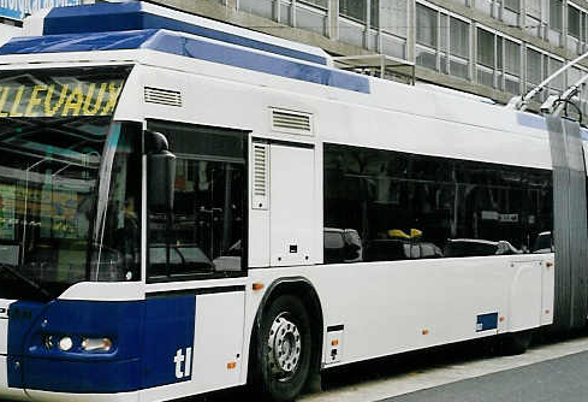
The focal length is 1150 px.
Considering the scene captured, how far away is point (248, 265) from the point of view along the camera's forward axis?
9.46m

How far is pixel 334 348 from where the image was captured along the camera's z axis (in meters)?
10.8

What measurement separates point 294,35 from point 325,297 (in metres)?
21.9

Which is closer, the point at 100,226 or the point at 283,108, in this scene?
the point at 100,226

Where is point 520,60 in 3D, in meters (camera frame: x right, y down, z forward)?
(9.33, -5.81, 48.11)

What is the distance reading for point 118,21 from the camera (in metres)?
9.32

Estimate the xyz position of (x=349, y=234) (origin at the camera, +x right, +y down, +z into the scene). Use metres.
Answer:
(0.53, 0.31, 11.10)

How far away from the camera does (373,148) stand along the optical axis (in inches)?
456

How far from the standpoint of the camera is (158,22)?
365 inches

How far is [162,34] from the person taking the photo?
8.79 meters

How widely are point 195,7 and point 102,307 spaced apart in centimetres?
2043

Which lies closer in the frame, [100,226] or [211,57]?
[100,226]

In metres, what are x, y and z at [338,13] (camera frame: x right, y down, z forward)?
(1.33, -5.58, 34.28)

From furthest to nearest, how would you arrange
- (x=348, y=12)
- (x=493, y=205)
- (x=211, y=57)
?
(x=348, y=12), (x=493, y=205), (x=211, y=57)

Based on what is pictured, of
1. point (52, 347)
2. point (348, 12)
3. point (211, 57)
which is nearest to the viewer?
point (52, 347)

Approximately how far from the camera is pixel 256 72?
9928 mm

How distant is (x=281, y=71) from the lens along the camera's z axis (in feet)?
33.9

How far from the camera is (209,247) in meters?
9.00

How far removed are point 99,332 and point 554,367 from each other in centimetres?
722

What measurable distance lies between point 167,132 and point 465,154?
5909mm

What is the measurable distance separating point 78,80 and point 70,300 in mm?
1645

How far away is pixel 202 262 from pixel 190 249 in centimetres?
20

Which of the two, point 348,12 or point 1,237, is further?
point 348,12
